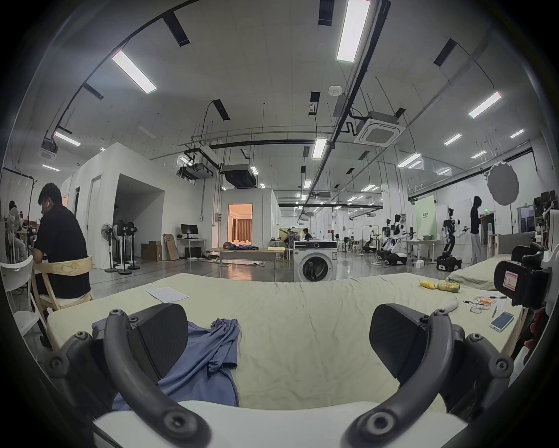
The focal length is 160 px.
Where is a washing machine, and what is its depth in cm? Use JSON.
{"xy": [315, 257], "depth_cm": 218.8}
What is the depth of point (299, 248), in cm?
215.5
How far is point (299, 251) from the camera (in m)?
2.149
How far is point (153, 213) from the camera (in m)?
4.541
